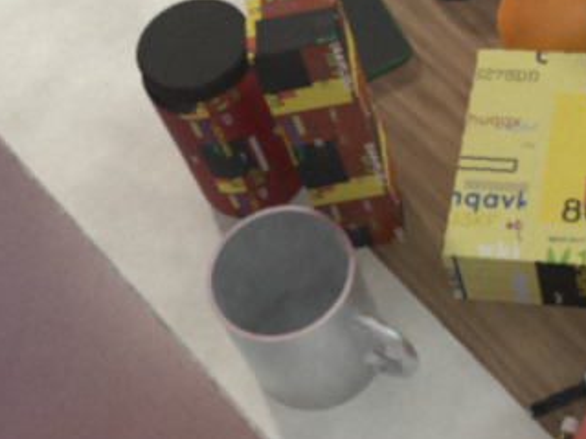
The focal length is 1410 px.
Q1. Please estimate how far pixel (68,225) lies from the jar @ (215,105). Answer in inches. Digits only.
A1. 39.0

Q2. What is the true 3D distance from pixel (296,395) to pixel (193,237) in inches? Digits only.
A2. 5.7

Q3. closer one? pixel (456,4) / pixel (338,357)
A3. pixel (338,357)

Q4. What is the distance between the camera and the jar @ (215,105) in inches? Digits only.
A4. 30.9

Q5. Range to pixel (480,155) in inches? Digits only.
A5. 31.9

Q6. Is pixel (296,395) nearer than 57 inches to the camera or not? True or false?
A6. True

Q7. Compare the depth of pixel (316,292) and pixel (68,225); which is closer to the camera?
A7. pixel (316,292)

